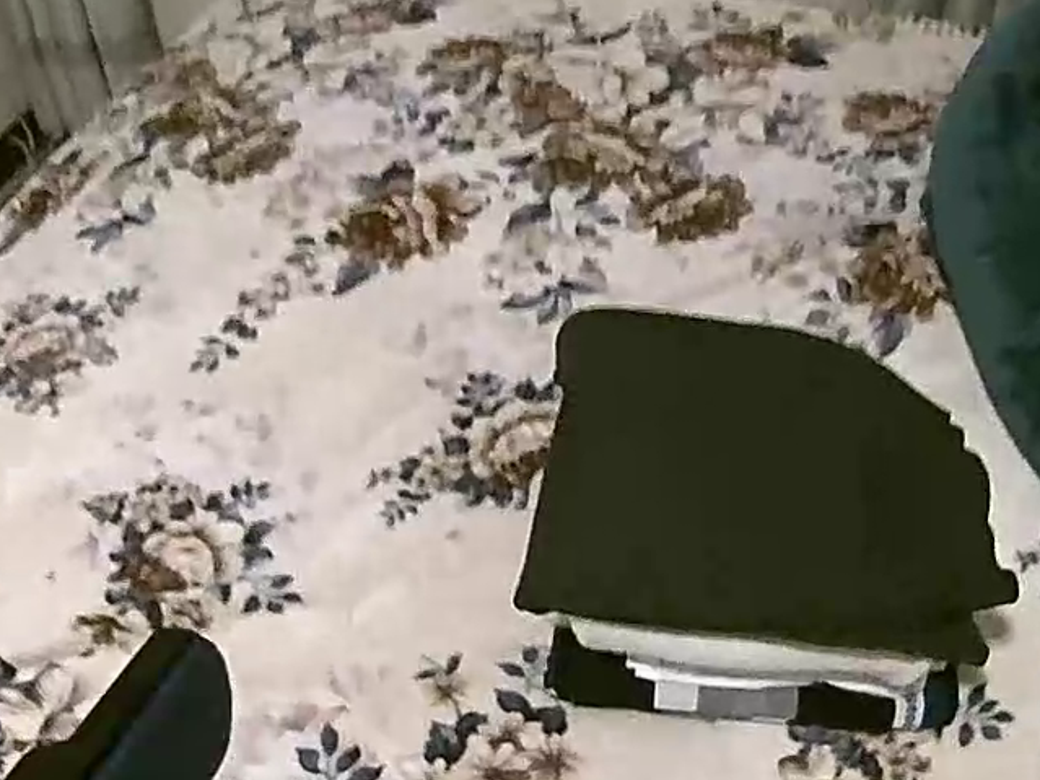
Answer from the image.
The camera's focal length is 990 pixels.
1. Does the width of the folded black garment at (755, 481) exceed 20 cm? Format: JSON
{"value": true}
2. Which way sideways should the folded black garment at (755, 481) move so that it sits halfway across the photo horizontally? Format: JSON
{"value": "left"}
